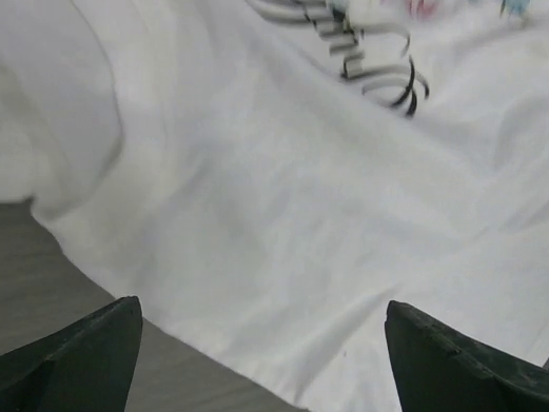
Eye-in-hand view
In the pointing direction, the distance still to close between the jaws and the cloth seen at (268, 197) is 10.4 centimeters.
